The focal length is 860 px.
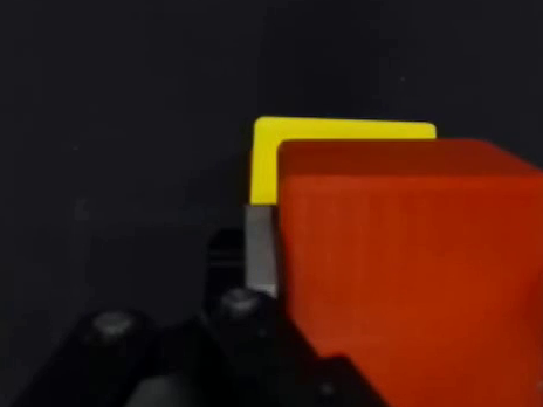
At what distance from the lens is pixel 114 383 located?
0.369 ft

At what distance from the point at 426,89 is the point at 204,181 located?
3.74 inches

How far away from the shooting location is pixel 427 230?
156 mm

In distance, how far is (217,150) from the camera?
13.38 inches

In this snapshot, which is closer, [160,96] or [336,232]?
[336,232]

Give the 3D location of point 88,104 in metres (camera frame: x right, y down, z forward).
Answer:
(-0.073, -0.039, 0.337)

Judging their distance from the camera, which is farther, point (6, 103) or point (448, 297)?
point (6, 103)

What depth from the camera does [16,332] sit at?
0.36m

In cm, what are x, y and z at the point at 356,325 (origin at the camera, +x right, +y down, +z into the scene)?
(1.6, 2.2, 15.9)

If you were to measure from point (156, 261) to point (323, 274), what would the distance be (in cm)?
20.0

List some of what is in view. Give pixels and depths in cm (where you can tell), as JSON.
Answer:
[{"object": "red block", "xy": [427, 289], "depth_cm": 15.8}, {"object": "yellow block", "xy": [265, 165]}]

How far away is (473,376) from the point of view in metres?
0.16

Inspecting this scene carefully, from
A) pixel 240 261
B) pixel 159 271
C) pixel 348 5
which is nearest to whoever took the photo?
pixel 240 261

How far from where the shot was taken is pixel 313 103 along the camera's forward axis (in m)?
0.34

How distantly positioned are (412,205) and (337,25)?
0.614 feet

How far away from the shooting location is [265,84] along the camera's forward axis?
0.33 meters

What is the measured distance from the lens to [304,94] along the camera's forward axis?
33.5 cm

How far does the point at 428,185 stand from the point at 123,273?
21.7cm
